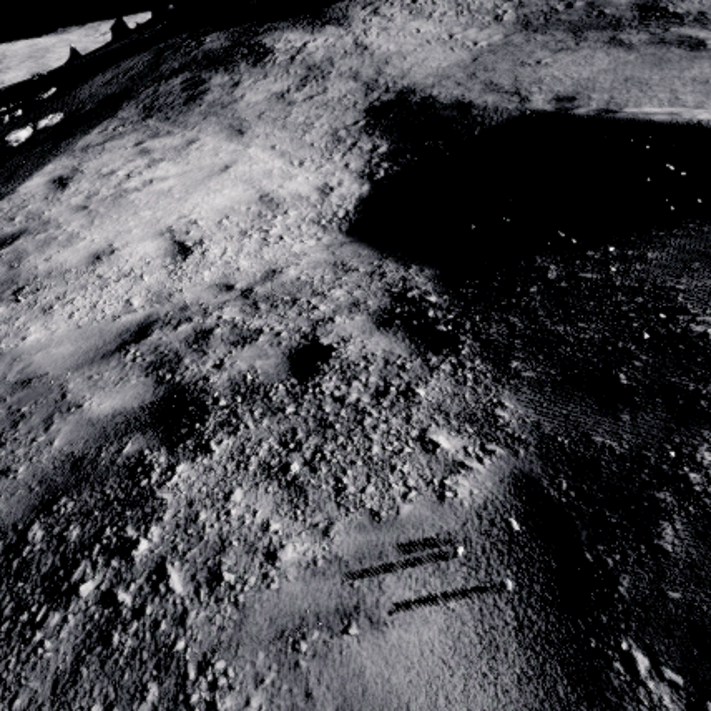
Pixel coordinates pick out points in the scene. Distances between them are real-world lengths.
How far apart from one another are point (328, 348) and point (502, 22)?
16.6 metres

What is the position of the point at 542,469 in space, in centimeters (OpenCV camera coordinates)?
(94, 59, 289)

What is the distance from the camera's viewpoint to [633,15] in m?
15.0

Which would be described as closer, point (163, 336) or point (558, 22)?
point (163, 336)

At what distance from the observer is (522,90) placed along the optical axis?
37.9ft

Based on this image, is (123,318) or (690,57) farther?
(690,57)

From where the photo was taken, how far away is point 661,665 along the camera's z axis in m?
1.95

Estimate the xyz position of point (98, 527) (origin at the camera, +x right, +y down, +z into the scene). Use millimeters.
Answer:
(-1383, 924, 2724)

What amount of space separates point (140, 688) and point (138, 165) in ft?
33.5

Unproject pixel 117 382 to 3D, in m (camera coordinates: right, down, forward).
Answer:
(-1.92, 0.22, 4.07)

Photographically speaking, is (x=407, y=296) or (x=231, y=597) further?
(x=407, y=296)

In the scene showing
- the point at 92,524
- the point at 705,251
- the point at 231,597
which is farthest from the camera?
the point at 705,251

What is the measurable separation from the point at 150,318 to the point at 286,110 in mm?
9081

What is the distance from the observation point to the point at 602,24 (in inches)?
590

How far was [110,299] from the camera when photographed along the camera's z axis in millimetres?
5775

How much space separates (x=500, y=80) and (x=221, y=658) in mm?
13254

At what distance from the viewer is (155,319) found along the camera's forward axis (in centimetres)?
530

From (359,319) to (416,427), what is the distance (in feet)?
5.94

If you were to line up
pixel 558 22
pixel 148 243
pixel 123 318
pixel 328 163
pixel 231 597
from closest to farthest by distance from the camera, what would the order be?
pixel 231 597, pixel 123 318, pixel 148 243, pixel 328 163, pixel 558 22

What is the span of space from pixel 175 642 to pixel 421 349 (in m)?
2.75

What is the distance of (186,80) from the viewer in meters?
15.8

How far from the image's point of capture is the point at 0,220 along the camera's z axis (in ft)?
26.4

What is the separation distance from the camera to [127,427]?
3462 millimetres
